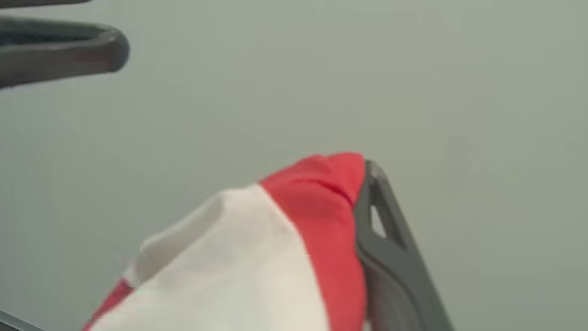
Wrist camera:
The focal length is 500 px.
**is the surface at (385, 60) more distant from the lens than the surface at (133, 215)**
no

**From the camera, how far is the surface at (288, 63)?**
The surface at (288, 63) appears at a camera distance of 579 mm.

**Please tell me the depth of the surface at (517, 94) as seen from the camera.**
The surface at (517, 94) is at a depth of 512 mm.

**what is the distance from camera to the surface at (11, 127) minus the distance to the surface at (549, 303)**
The front-to-back separation from the surface at (549, 303) back to the surface at (11, 127) is 164 mm.

